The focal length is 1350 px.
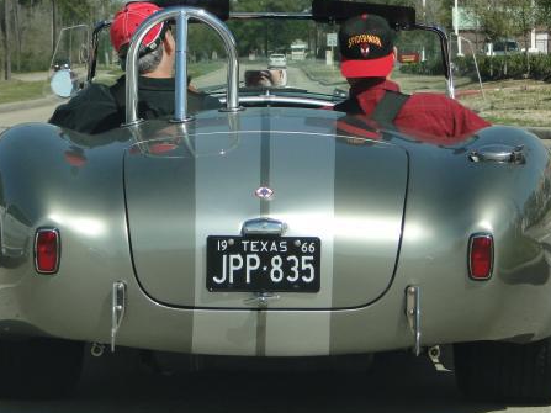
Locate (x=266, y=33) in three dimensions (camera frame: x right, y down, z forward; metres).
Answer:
(-0.04, -0.86, 6.72)

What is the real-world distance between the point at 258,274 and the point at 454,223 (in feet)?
2.14

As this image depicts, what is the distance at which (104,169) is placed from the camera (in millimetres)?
4558

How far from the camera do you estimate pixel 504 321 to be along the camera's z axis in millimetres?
4408

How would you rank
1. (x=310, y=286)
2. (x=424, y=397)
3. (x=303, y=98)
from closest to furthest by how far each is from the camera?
(x=310, y=286)
(x=424, y=397)
(x=303, y=98)

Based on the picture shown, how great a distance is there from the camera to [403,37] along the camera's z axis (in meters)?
6.75

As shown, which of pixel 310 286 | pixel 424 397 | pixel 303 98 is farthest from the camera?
pixel 303 98

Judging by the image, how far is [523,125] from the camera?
24713 millimetres

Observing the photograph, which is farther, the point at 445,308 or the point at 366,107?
the point at 366,107

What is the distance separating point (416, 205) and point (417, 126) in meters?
0.89

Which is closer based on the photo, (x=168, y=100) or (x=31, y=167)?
(x=31, y=167)

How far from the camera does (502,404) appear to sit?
196 inches

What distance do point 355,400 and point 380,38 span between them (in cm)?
144

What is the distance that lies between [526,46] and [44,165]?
41408mm

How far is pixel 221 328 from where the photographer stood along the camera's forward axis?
4.27 m

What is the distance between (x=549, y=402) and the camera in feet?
16.3

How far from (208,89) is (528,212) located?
2128 mm

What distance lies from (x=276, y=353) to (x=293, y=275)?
254 millimetres

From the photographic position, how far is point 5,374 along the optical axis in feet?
16.1

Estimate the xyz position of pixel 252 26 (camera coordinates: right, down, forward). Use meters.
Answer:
(-0.12, -0.90, 6.72)

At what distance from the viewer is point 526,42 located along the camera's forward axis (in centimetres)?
4539

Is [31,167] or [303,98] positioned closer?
[31,167]

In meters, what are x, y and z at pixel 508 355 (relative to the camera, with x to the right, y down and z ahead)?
(0.82, 0.53, 4.80)
